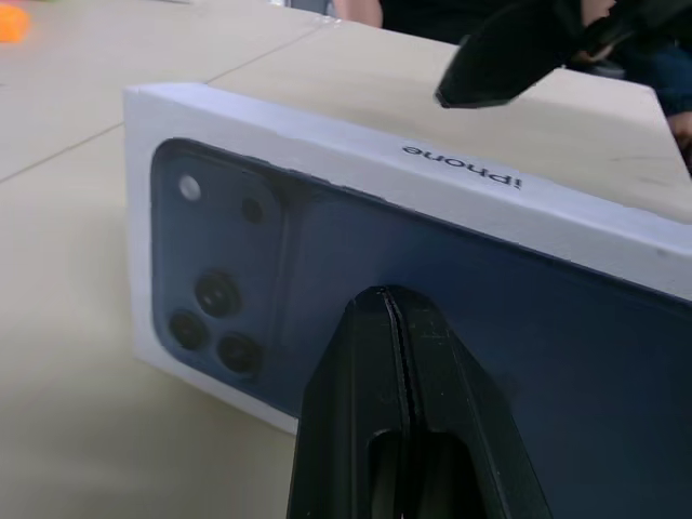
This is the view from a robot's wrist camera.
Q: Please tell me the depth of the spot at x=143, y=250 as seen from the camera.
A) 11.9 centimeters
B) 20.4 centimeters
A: A
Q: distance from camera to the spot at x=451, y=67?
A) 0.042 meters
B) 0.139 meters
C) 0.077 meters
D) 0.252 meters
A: B
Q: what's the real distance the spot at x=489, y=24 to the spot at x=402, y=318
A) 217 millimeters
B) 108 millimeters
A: B
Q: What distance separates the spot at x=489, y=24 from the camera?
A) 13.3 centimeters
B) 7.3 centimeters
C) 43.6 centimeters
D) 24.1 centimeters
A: A
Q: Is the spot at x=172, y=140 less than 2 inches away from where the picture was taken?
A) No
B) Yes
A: A
